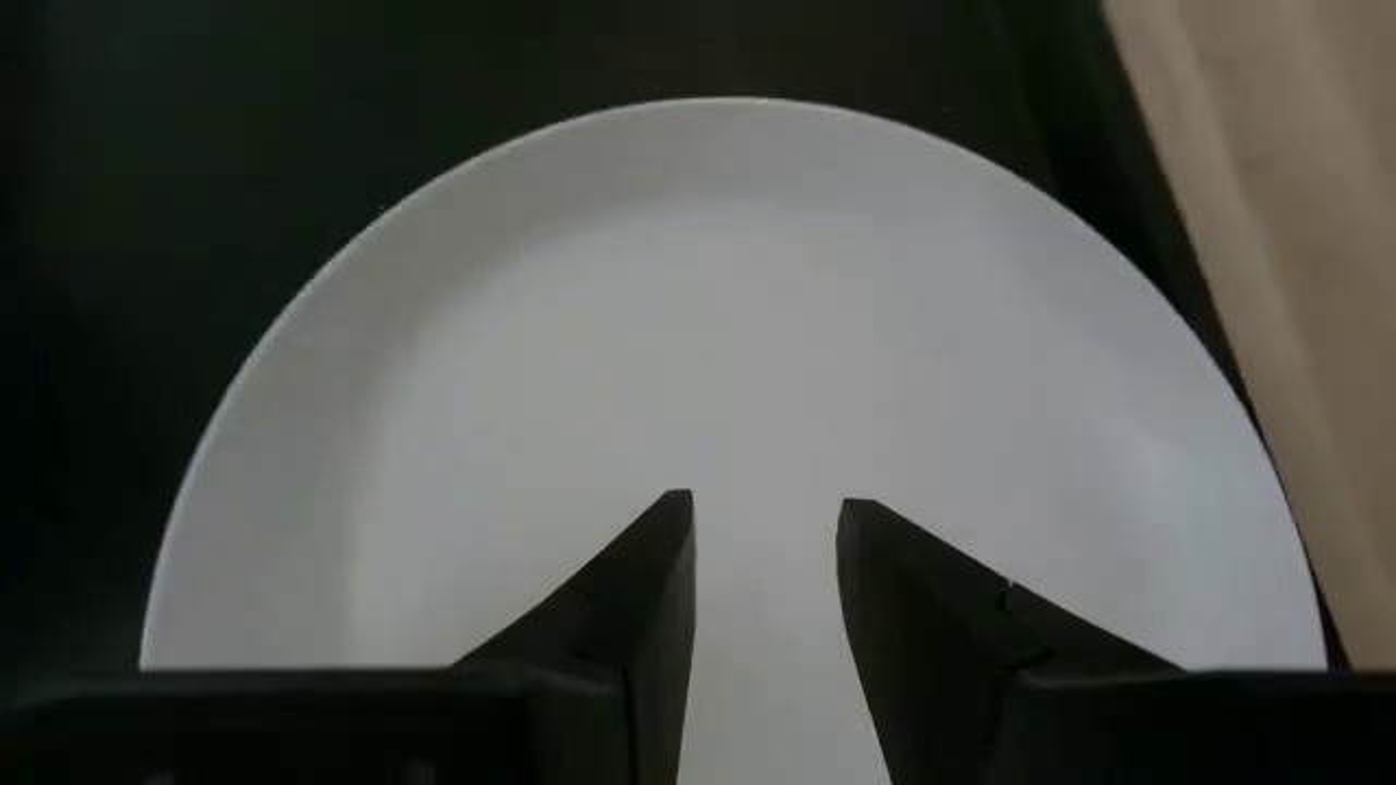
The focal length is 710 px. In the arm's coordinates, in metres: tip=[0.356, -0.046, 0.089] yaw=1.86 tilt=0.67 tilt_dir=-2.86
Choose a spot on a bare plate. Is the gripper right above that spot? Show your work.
Bare plate: at (742, 373)
Going straight down, the gripper lands at: (741, 570)
Offset right in the picture ≈ 0.001 m
Offset up in the picture ≈ 0.056 m
Picture right, in the arm's axes = (cos(yaw), sin(yaw)) = (cos(1.86), sin(1.86)) = (-0.285, 0.958)
Picture up, in the arm's axes = (-sin(yaw), cos(yaw)) = (-0.958, -0.285)
Move = offset right × picture right + offset up × picture up = 0.001 × (-0.285, 0.958) + 0.056 × (-0.958, -0.285) = (-0.054, -0.015) m
New position = tip + move = (0.356, -0.046) + (-0.054, -0.015) = (0.302, -0.061) m
Length of the move = √((-0.054)² + (-0.015)²) = 0.056 m
Lined up (within 0.02 m)? 0.056 ≥ 0.02, so no
